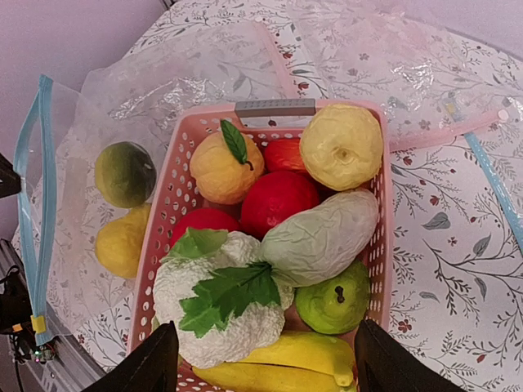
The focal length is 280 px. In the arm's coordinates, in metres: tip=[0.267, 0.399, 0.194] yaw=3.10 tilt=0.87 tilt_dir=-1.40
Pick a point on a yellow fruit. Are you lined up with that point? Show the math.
Yellow fruit: at (341, 140)
Where the gripper would land if lowered straight down: (304, 319)
Offset right in the image ≈ 0.042 m
Offset up in the image ≈ 0.119 m
Image right, in the arm's axes = (cos(yaw), sin(yaw)) = (cos(3.10), sin(3.10)) = (-0.999, 0.042)
Image up, in the arm's axes = (-sin(yaw), cos(yaw)) = (-0.042, -0.999)
Move = offset right × image right + offset up × image up = 0.042 × (-0.999, 0.042) + 0.119 × (-0.042, -0.999) = (-0.047, -0.117) m
Target = tip + move = (0.267, 0.399) + (-0.047, -0.117) = (0.220, 0.282) m
Distance to move = √((-0.047)² + (-0.117)²) = 0.126 m
Lined up (within 0.02 m)? 0.126 ≥ 0.02, so no
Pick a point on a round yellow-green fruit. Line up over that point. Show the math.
Round yellow-green fruit: at (124, 167)
Where the gripper would land if lowered straight down: (304, 319)
Offset right in the image ≈ -0.172 m
Offset up in the image ≈ 0.147 m
Image right, in the arm's axes = (cos(yaw), sin(yaw)) = (cos(3.10), sin(3.10)) = (-0.999, 0.042)
Image up, in the arm's axes = (-sin(yaw), cos(yaw)) = (-0.042, -0.999)
Move = offset right × image right + offset up × image up = -0.172 × (-0.999, 0.042) + 0.147 × (-0.042, -0.999) = (0.166, -0.154) m
Target = tip + move = (0.267, 0.399) + (0.166, -0.154) = (0.433, 0.245) m
Distance to move = √(0.166² + (-0.154)²) = 0.226 m
Lined up already (within 0.02 m)? 0.226 ≥ 0.02, so no
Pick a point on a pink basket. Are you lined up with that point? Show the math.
Pink basket: at (176, 196)
Where the gripper would land if lowered straight down: (304, 319)
Offset right in the image ≈ -0.122 m
Offset up in the image ≈ 0.121 m
Image right, in the arm's axes = (cos(yaw), sin(yaw)) = (cos(3.10), sin(3.10)) = (-0.999, 0.042)
Image up, in the arm's axes = (-sin(yaw), cos(yaw)) = (-0.042, -0.999)
Move = offset right × image right + offset up × image up = -0.122 × (-0.999, 0.042) + 0.121 × (-0.042, -0.999) = (0.117, -0.126) m
Target = tip + move = (0.267, 0.399) + (0.117, -0.126) = (0.384, 0.273) m
Distance to move = √(0.117² + (-0.126)²) = 0.172 m
Lined up (within 0.02 m)? 0.172 ≥ 0.02, so no
